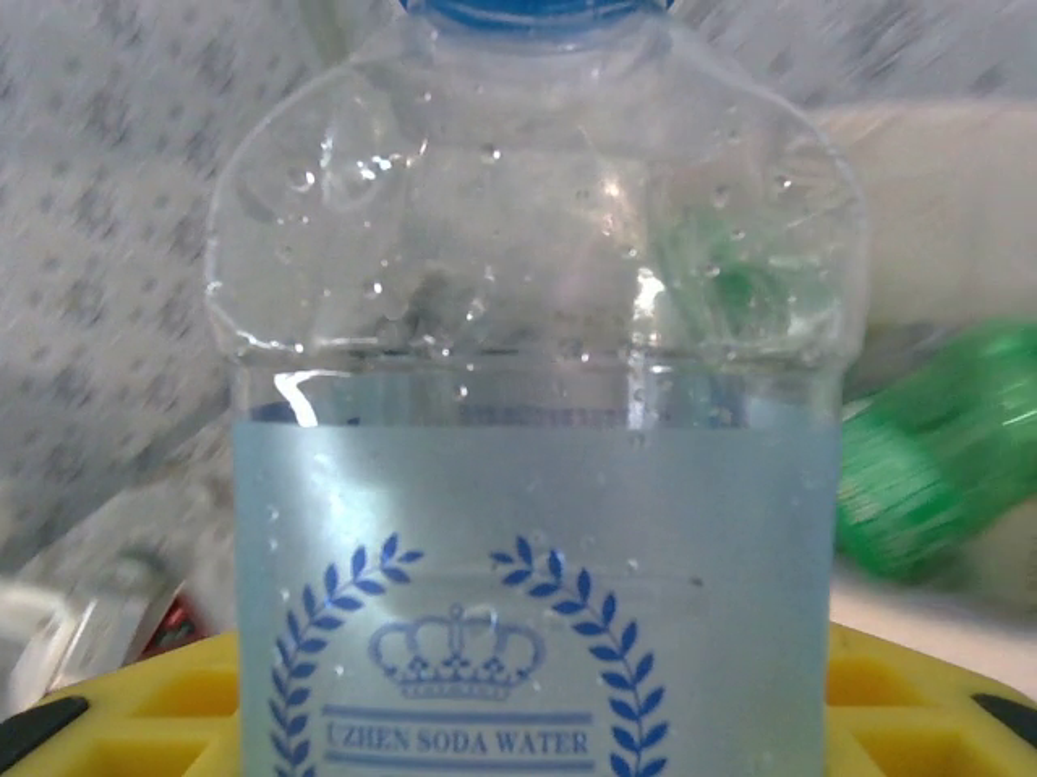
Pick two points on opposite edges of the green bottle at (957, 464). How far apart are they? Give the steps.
Actual size ≈ 5.6 cm
Endpoints: (898, 381), (995, 517)
Apparent size = sqrt((995 - 898)^2 + (517 - 381)^2) = 167 px
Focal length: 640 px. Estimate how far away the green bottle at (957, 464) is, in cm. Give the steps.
Distance from the camera = focal length * actual size / apparent size = 640 * 5.6 / 167 = 21.5 cm
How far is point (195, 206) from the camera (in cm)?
64.9
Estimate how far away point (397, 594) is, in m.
0.035
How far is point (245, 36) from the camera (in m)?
0.621
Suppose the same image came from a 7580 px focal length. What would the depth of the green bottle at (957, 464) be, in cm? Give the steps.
Distance from the camera = focal length * actual size / apparent size = 7580 * 5.6 / 167 = 254.2 cm
